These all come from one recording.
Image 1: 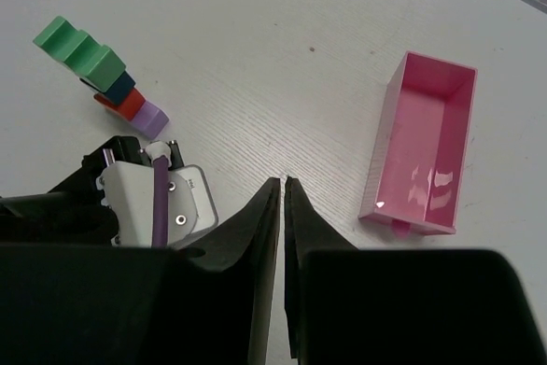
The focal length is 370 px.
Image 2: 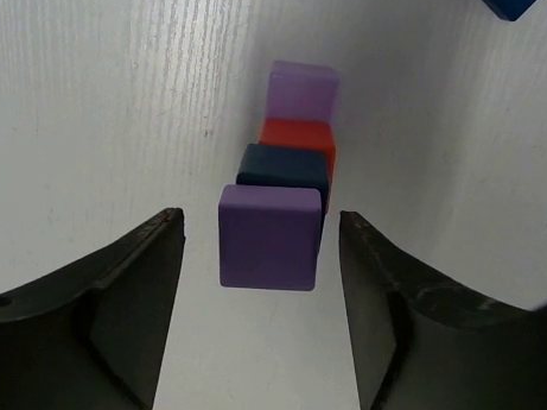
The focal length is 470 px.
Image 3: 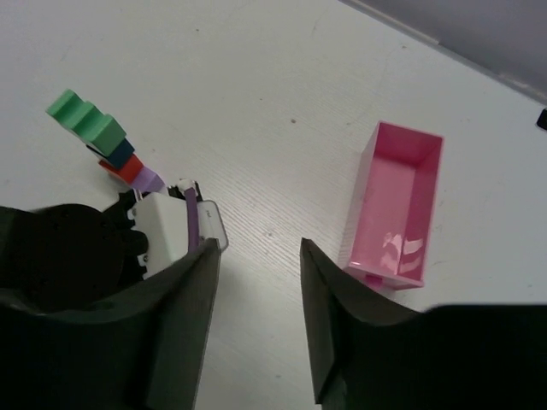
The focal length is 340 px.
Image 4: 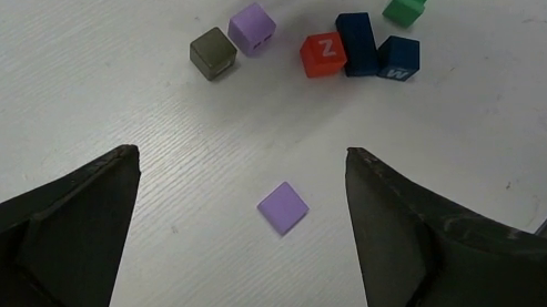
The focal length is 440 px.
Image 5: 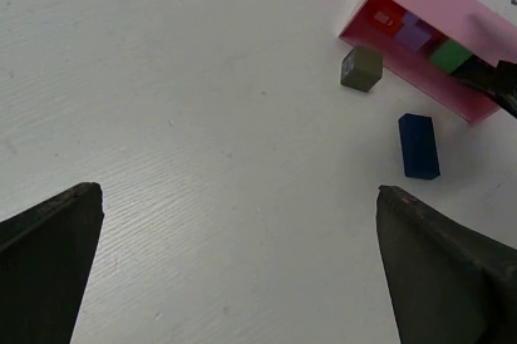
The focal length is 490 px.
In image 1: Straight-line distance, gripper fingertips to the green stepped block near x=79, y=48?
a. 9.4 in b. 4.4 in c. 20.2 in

a

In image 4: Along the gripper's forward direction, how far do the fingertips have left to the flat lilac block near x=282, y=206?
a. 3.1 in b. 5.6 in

a

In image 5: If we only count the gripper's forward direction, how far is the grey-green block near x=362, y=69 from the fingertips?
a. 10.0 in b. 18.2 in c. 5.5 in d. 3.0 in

a

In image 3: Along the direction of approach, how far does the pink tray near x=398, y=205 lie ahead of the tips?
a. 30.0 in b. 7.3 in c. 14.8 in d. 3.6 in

b

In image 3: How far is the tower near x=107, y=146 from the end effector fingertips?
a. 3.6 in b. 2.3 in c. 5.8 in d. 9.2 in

d

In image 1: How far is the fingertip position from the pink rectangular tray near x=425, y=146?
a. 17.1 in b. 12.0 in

b

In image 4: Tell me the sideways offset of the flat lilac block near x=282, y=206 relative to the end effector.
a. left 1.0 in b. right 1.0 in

b

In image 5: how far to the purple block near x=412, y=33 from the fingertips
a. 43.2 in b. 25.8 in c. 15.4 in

c

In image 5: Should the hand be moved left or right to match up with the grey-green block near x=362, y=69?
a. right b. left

a

